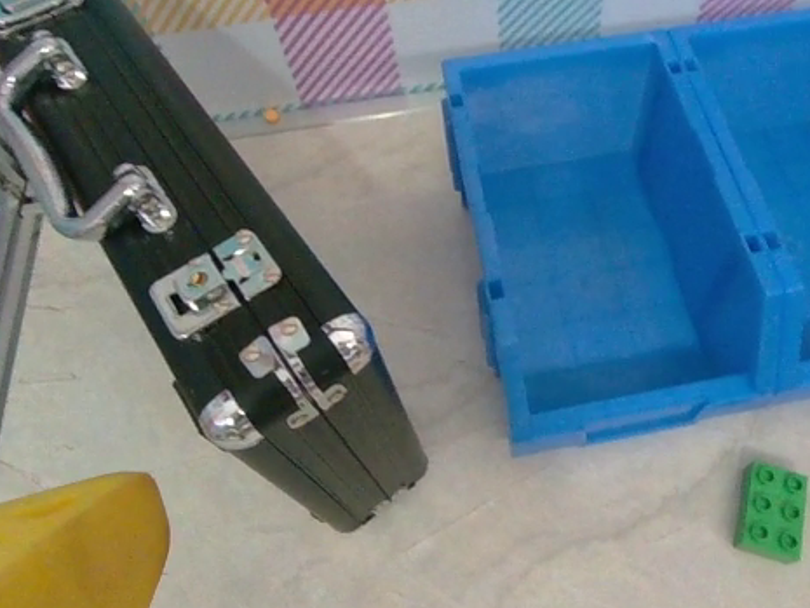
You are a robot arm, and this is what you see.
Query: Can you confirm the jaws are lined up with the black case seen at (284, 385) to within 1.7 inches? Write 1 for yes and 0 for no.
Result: 0
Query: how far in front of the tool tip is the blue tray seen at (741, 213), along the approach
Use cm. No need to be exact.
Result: 28 centimeters
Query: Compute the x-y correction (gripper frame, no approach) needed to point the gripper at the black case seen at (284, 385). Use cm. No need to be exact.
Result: 7 centimeters left / 7 centimeters down
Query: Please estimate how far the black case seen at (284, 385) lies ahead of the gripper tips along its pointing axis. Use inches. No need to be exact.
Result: 5 inches
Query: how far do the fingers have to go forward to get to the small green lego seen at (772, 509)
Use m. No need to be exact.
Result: 0.21 meters
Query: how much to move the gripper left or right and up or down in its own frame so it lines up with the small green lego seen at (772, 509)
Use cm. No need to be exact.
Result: 15 centimeters right / 23 centimeters down
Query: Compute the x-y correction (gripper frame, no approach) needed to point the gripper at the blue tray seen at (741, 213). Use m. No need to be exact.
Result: 0.13 meters right / 0.08 meters down
